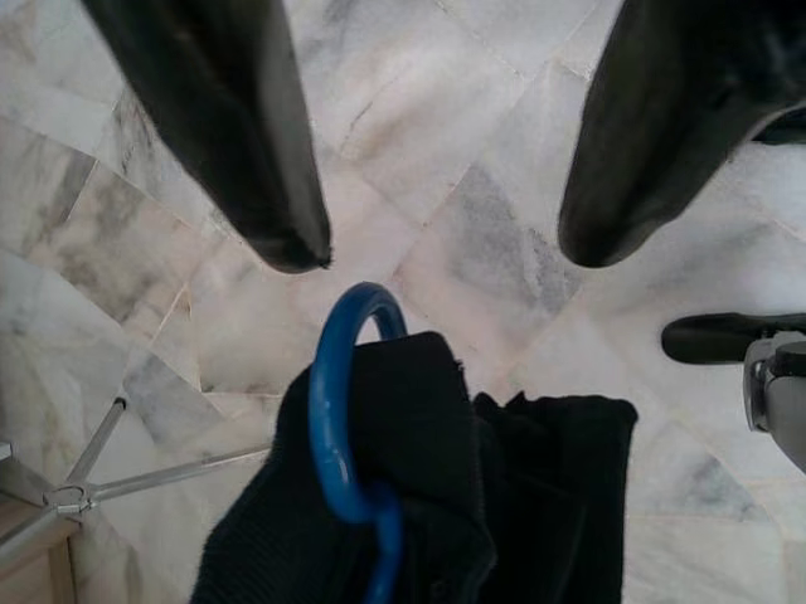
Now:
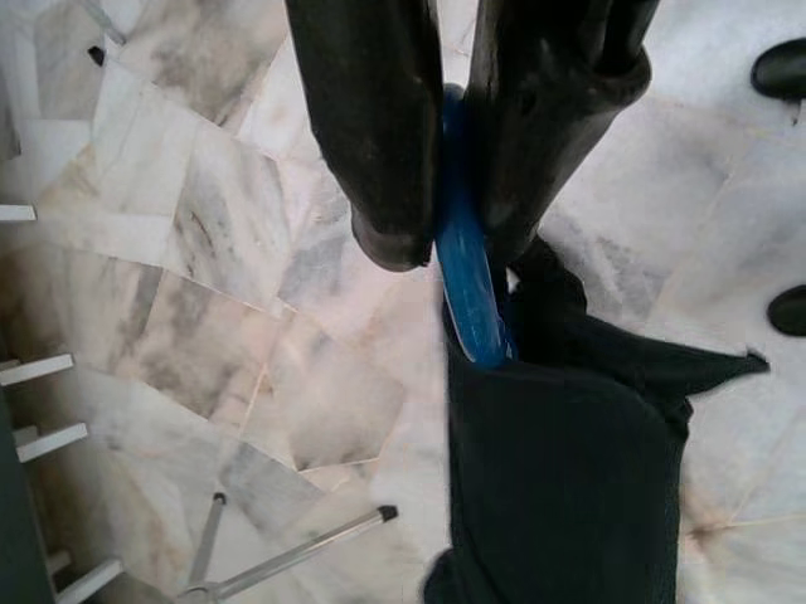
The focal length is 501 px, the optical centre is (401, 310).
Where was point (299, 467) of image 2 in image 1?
[203, 389]
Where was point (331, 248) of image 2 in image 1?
hidden
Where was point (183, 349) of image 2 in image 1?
[104, 248]
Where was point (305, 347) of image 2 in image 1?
[229, 273]
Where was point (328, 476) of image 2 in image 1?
[230, 402]
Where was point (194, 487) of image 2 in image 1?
[96, 388]
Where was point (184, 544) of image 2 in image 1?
[78, 440]
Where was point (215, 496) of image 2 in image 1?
[116, 400]
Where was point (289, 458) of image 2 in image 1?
[195, 378]
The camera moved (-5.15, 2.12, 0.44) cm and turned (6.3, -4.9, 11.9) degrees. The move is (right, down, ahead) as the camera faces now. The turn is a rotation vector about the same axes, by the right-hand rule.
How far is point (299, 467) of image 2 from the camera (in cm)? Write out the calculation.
In image 1: (203, 389)
Lens distortion: small
Without the rotation = (203, 389) rotated by (-6.3, 4.9, -11.9) degrees = (272, 478)
Shift in x = 272 − 299 = -27 px
Pixels from centre = 272 − 401 = -129 px
Depth = (focal length × move right − pixels from centre × move ahead) ÷ shift = (501 × (-5.15) − (-129) × 0.44) ÷ (-27) = (-2580.15 − (-56.76)) ÷ (-27) = -2523.39 ÷ (-27) = 93.5 cm
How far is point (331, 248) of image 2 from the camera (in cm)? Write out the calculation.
In image 1: hidden, so can't triangulate
Depth by eye ≈ 83.5 cm
